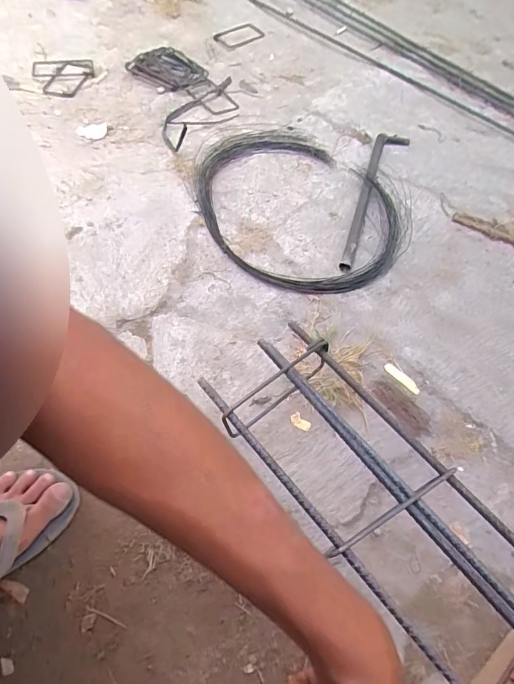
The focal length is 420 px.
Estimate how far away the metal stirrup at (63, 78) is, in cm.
101.4
